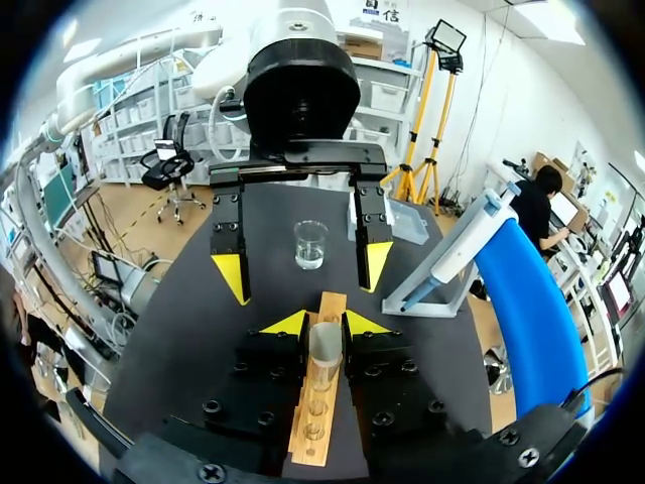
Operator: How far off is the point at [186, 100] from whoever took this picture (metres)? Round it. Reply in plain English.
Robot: That's 1.4 m.
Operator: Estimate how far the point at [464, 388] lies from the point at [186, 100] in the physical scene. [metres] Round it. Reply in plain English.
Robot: It comes to 2.5 m.
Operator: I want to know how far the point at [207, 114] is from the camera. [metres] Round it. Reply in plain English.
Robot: Approximately 1.9 m.
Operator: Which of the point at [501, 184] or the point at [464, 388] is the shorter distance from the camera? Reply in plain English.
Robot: It looks like the point at [464, 388] is nearer.
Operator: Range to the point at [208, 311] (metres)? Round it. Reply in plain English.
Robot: 0.3 m from the camera.
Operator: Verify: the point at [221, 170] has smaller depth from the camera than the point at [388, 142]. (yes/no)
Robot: yes
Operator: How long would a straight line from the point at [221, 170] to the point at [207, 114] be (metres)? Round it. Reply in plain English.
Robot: My estimate is 2.6 m.
